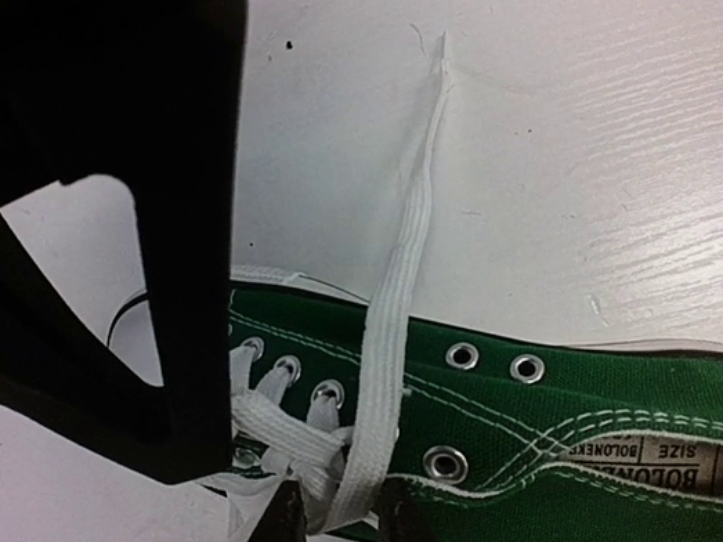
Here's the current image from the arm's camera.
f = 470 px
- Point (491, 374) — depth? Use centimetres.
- Approx. 11 centimetres.
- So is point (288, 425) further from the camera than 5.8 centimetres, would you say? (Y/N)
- Y.
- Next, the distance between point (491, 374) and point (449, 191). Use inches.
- Approx. 3 inches.
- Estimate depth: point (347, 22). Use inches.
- Approx. 8 inches.
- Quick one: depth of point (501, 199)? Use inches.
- Approx. 6 inches.
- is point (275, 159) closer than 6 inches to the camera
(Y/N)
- N.
